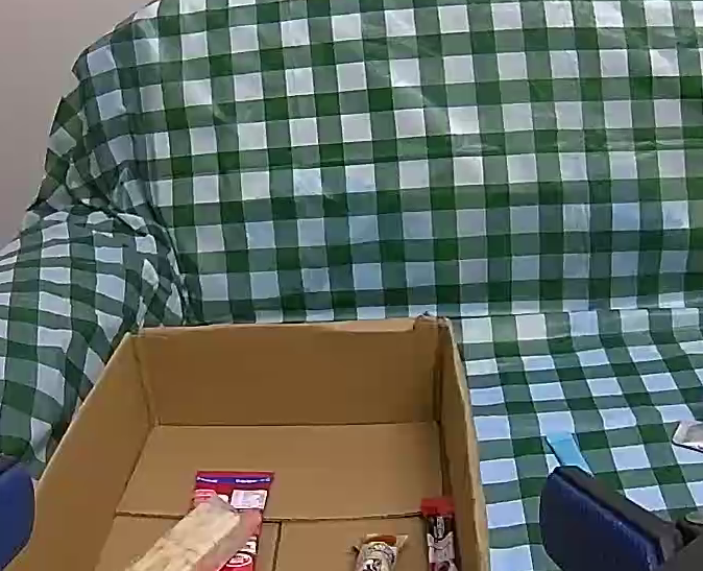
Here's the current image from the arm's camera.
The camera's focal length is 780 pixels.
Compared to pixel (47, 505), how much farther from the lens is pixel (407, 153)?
By about 400 mm.
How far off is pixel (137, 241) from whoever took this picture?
Depth: 892 mm.
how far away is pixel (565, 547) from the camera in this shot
Depth: 121 mm.
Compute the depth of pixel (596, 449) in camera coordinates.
Its depth is about 678 mm.
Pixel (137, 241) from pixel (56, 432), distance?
327 mm
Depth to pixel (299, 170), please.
About 894 mm.
